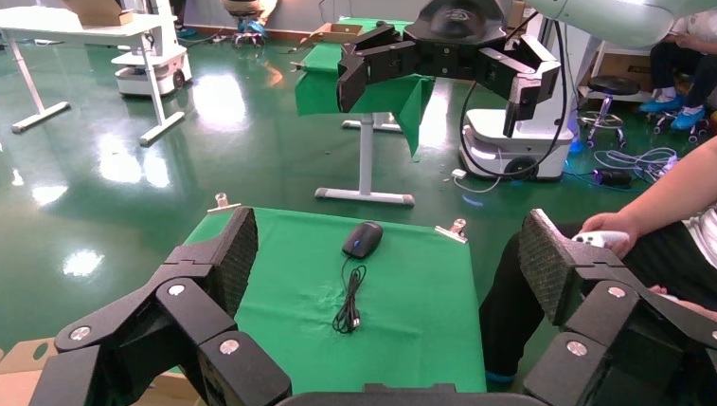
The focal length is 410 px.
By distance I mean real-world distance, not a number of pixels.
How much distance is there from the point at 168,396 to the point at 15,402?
17.8 centimetres

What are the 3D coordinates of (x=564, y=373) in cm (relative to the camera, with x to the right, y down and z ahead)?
(3.9, 3.2, 7.7)

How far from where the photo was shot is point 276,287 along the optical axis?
0.764 metres

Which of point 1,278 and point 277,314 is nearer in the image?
point 277,314

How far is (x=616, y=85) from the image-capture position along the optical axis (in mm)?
3475

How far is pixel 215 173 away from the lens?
8.648 ft

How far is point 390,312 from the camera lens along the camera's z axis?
2.376 feet

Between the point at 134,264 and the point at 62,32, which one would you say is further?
the point at 62,32

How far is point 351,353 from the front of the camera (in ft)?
2.135

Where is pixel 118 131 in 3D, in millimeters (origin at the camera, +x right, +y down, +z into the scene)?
(-1754, -524, 3020)

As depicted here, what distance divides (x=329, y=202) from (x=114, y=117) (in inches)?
79.42

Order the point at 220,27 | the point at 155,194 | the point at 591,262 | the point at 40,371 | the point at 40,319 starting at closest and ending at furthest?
the point at 591,262
the point at 40,371
the point at 40,319
the point at 155,194
the point at 220,27

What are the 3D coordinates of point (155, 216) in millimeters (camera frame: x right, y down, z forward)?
(-1084, 74, 2213)

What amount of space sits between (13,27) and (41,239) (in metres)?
1.677

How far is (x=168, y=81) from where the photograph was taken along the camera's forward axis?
149.72 inches

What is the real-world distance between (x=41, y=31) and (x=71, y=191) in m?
1.201

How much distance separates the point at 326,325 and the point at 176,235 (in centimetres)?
164.9

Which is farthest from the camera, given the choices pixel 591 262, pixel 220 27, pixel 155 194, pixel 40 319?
pixel 220 27

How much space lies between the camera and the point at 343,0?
5474 mm

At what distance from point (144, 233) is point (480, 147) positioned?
1976 mm

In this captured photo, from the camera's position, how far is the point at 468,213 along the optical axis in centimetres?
233.2

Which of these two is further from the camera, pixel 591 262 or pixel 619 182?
pixel 619 182

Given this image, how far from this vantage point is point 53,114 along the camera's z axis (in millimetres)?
3178
